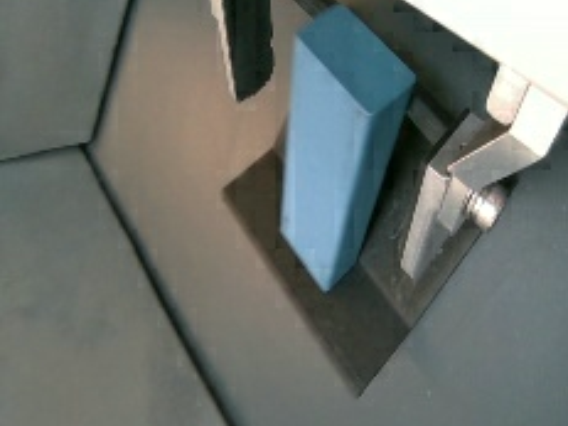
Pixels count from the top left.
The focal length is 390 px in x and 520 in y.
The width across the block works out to 44 mm.
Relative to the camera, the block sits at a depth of 129 mm.
